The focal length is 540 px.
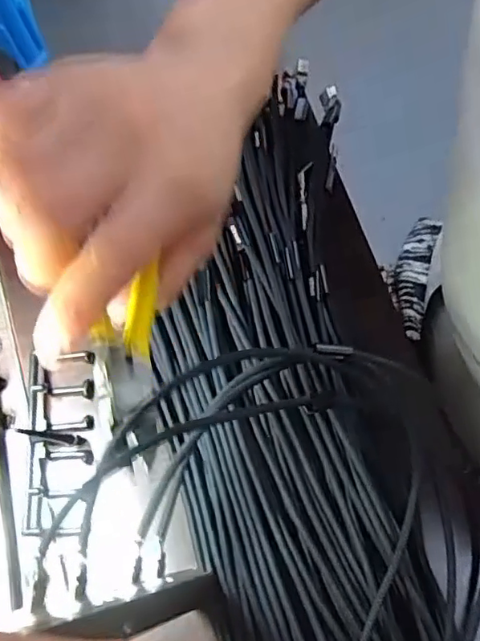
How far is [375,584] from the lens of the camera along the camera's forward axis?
0.803ft

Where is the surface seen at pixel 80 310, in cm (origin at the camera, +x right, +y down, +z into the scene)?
(-5.7, -0.1, 20.0)

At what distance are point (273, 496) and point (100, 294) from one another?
140 mm

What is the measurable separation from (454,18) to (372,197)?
5.43 inches

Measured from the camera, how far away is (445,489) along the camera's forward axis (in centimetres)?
30.8

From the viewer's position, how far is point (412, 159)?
508 mm

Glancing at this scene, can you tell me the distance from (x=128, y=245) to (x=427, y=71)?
0.355 m

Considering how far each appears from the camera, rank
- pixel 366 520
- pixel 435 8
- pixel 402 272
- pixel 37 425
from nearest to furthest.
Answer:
1. pixel 366 520
2. pixel 37 425
3. pixel 435 8
4. pixel 402 272

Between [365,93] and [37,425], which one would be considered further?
[365,93]

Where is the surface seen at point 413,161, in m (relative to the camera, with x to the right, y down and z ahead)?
(0.152, -0.131, 0.509)

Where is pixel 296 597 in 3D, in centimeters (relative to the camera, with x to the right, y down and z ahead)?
(2.9, 13.9, 25.0)

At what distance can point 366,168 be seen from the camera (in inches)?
20.17

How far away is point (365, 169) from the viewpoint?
0.513 m

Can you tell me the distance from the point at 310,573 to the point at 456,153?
393mm

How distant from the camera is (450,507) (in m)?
0.301

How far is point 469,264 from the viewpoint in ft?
0.885

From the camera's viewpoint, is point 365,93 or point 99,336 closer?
point 99,336

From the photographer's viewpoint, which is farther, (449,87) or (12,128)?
(449,87)

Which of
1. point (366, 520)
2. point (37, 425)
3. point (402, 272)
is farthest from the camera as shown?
point (402, 272)

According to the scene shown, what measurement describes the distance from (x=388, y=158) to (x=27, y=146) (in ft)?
1.224

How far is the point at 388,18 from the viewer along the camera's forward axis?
0.437m

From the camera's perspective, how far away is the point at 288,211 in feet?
1.139

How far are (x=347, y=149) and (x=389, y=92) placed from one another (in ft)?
0.167
